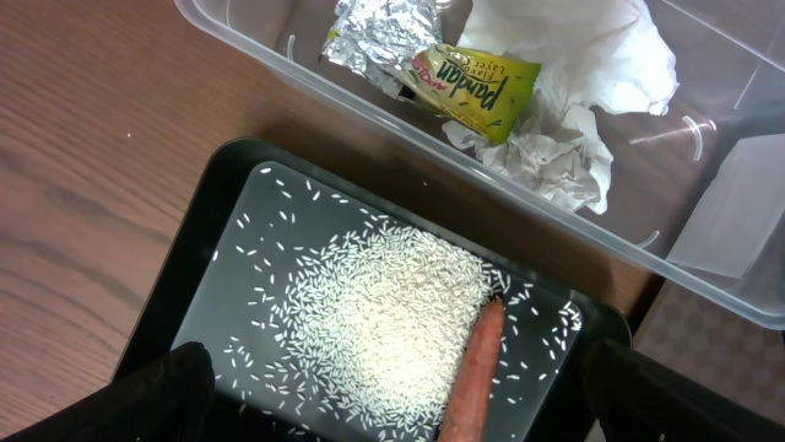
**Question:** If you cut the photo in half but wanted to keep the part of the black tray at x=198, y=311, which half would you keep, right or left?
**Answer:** Left.

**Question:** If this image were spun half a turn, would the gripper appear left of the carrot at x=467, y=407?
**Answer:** No.

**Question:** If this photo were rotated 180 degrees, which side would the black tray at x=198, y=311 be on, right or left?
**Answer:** Right.

